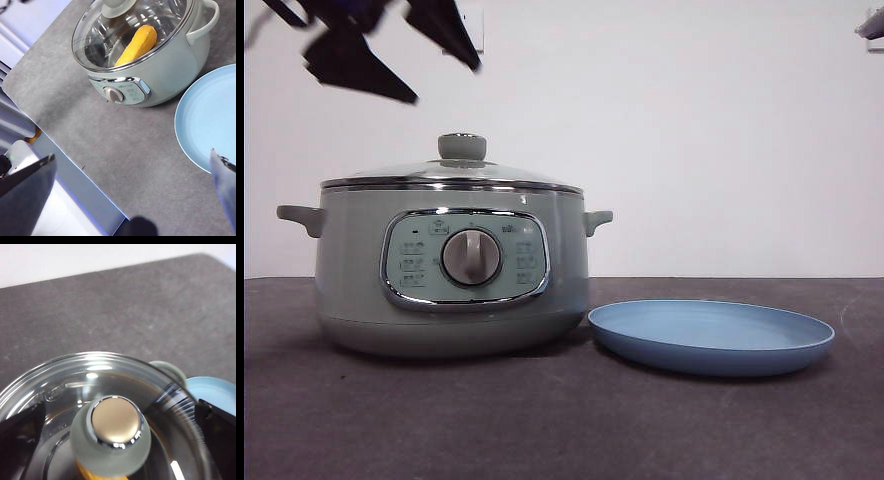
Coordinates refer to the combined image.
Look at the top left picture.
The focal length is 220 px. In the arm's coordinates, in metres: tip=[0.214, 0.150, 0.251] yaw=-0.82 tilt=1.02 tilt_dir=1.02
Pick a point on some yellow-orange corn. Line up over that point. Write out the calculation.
Yellow-orange corn: at (138, 44)
Going straight down, the gripper lands at: (199, 222)
Gap right in the image ≈ -0.052 m
Gap up in the image ≈ 0.302 m
Image right, in the arm's axes = (cos(yaw), sin(yaw)) = (cos(-0.82), sin(-0.82)) = (0.682, -0.731)
Image up, in the arm's axes = (-sin(yaw), cos(yaw)) = (0.731, 0.682)
Move = gap right * image right + gap up * image up = -0.052 * (0.682, -0.731) + 0.302 * (0.731, 0.682) = (0.185, 0.244) m
Target = tip + move = (0.214, 0.150) + (0.185, 0.244) = (0.399, 0.394) m
Distance to move = sqrt(0.185^2 + 0.244^2) = 0.306 m
Lined up before the move (within 0.02 m)? 0.306 >= 0.02, so no
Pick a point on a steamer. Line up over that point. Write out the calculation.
Steamer: at (160, 69)
Going straight down, the gripper lands at: (199, 222)
Gap right in the image ≈ -0.009 m
Gap up in the image ≈ 0.206 m
Image right, in the arm's axes = (cos(yaw), sin(yaw)) = (cos(-0.82), sin(-0.82)) = (0.682, -0.731)
Image up, in the arm's axes = (-sin(yaw), cos(yaw)) = (0.731, 0.682)
Move = gap right * image right + gap up * image up = -0.009 * (0.682, -0.731) + 0.206 * (0.731, 0.682) = (0.144, 0.147) m
Target = tip + move = (0.214, 0.150) + (0.144, 0.147) = (0.358, 0.297) m
Distance to move = sqrt(0.144^2 + 0.147^2) = 0.206 m
Lined up before the move (within 0.02 m)? 0.206 >= 0.02, so no
